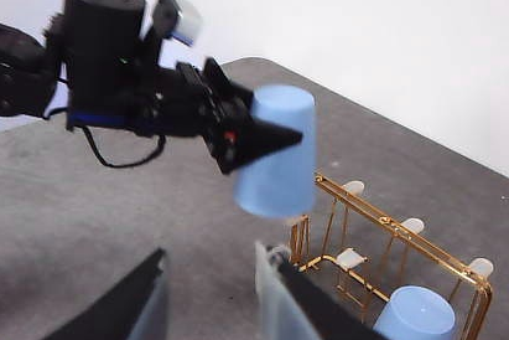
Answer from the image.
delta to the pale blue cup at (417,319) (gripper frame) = 167 millimeters right, 236 millimeters down and 293 millimeters forward
